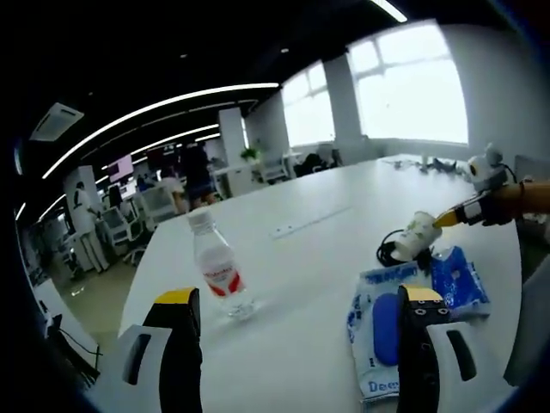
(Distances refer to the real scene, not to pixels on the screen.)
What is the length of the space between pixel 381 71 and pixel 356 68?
1.597 feet

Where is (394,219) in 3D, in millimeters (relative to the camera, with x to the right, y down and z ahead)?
(280, 23, 451)

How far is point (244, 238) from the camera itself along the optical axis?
1.657 ft

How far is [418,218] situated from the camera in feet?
0.927

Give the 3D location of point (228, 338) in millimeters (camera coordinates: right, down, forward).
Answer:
(-96, 187, 209)

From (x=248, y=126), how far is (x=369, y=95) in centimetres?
476.3

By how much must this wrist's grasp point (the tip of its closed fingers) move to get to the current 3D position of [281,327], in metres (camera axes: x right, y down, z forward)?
(-0.014, 0.115, 0.099)

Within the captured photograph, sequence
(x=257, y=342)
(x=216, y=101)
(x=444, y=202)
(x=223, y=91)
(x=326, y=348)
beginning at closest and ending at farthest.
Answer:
(x=326, y=348) < (x=257, y=342) < (x=444, y=202) < (x=223, y=91) < (x=216, y=101)

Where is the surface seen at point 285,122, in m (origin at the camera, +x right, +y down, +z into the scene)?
(-0.185, -2.282, 4.293)

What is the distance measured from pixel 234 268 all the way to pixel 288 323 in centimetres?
11.4

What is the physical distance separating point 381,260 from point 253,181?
3.073m

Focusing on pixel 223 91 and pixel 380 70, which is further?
pixel 223 91

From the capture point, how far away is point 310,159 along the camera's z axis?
2.698 metres

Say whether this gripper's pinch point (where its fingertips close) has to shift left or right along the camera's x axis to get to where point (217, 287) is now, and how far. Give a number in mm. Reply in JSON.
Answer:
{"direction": "left", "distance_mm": 94}

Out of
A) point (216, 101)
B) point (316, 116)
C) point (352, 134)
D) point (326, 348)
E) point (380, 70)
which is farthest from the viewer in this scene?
point (216, 101)

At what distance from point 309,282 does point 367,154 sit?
158.8 cm

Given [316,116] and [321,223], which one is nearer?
[321,223]

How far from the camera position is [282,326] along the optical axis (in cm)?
22.5

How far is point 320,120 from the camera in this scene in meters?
3.325

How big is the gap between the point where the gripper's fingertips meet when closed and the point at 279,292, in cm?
19.3

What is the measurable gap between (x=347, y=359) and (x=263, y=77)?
4893 mm

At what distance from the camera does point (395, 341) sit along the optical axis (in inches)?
5.99

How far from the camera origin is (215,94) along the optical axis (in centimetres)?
372.1

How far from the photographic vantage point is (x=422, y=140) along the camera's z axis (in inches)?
70.81

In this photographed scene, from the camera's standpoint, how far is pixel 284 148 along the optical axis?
4.674 metres

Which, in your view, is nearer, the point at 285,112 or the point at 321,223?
the point at 321,223

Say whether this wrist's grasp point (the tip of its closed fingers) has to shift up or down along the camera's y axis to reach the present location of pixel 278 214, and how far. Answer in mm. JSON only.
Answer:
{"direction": "up", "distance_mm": 40}
